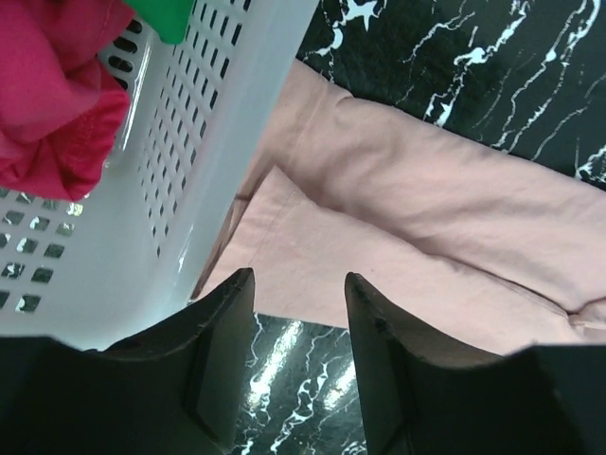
In the image, does the white perforated plastic basket seen at (99, 267) appear up or down from the pink cloth seen at (63, 108)?
A. up
B. down
-> B
If the robot's other arm moved the white perforated plastic basket seen at (99, 267) into line with this gripper, toward which side of the image would it move it?
A. right
B. left
-> A
Judging by the picture, is the pink cloth seen at (63, 108) right of the gripper or left of it?
A. left
B. right
-> A
